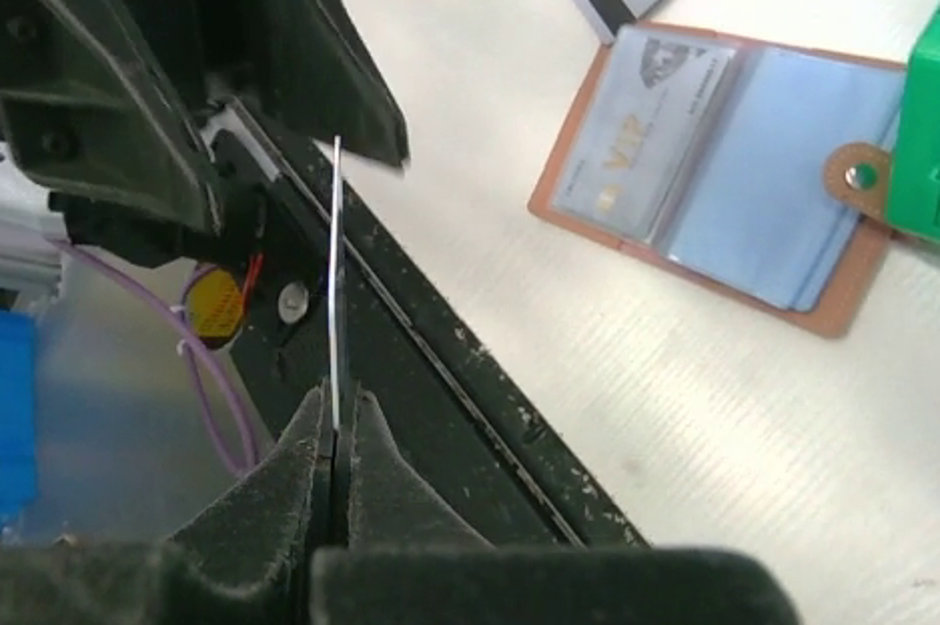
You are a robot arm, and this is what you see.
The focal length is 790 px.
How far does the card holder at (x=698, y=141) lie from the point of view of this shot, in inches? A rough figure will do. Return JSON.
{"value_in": 13}
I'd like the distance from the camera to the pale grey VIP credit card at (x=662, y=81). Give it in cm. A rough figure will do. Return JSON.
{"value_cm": 35}
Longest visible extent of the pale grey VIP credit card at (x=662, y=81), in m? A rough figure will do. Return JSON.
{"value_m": 0.09}
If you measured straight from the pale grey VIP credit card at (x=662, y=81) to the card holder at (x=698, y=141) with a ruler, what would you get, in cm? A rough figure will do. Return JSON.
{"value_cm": 4}
